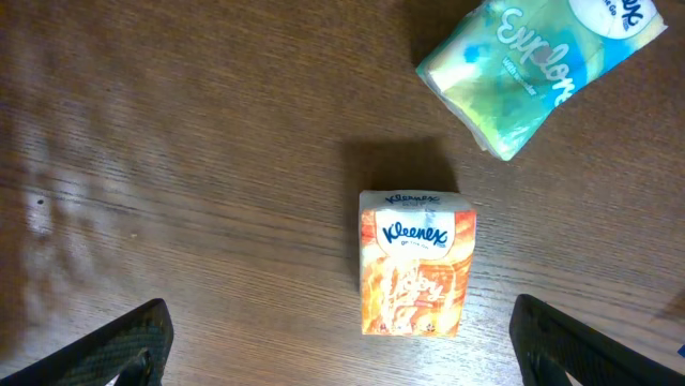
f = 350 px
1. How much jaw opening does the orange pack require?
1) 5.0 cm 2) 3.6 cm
1)
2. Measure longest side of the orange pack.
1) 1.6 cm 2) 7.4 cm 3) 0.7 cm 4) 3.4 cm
2)
